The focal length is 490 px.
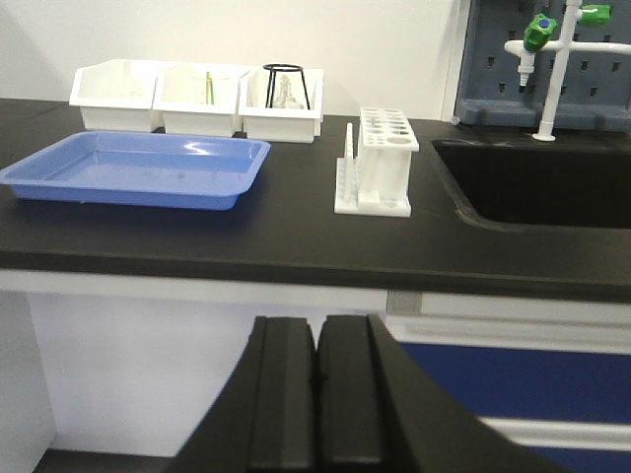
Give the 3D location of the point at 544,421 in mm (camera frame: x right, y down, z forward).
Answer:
(281, 245, 608)

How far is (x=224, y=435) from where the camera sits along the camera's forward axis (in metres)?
0.076

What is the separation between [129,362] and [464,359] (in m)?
0.752

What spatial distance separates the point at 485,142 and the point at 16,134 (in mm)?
905

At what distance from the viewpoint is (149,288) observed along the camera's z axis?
53.6cm

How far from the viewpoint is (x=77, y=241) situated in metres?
0.542

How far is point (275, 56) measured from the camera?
1.141 meters

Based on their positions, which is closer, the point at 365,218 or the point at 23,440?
the point at 365,218

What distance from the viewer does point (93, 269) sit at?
1.718 ft

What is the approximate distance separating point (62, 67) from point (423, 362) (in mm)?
1085

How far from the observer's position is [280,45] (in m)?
1.131

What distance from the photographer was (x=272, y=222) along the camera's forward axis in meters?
0.605

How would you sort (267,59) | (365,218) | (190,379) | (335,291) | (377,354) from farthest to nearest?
(267,59) > (190,379) > (365,218) > (335,291) > (377,354)

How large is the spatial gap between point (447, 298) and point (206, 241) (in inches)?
10.77

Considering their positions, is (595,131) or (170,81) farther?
(595,131)

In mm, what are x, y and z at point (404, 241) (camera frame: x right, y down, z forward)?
(104, 23, 571)

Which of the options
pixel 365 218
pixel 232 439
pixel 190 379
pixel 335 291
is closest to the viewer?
pixel 232 439

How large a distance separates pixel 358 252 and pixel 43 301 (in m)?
0.760

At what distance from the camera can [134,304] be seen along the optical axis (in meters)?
1.001

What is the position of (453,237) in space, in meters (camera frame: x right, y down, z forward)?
(0.163, 0.019, 0.584)

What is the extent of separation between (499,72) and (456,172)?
280 millimetres

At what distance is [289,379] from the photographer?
93 millimetres

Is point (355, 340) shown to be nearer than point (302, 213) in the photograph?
Yes
